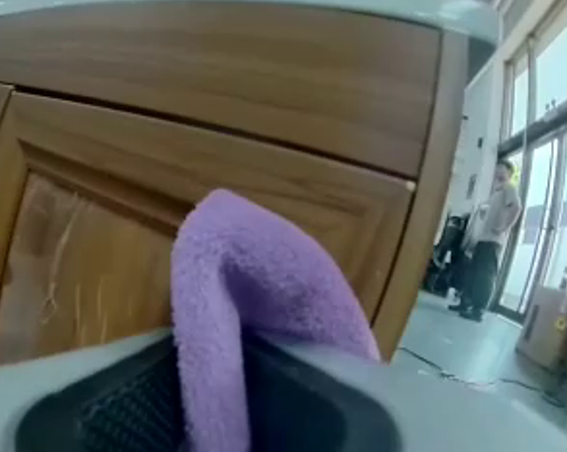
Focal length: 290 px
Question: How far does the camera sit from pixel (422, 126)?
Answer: Around 11.5 cm.

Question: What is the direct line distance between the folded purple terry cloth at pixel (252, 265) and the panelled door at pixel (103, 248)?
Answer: Somewhere around 9.9 cm.

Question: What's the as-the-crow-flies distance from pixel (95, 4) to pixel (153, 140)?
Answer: About 12.9 cm.

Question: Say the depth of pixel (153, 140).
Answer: Pixel (153, 140) sits about 12.9 cm away.

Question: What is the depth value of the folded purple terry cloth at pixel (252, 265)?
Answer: Depth: 9.1 cm.

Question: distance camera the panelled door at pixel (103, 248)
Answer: Maybe 13.9 cm.

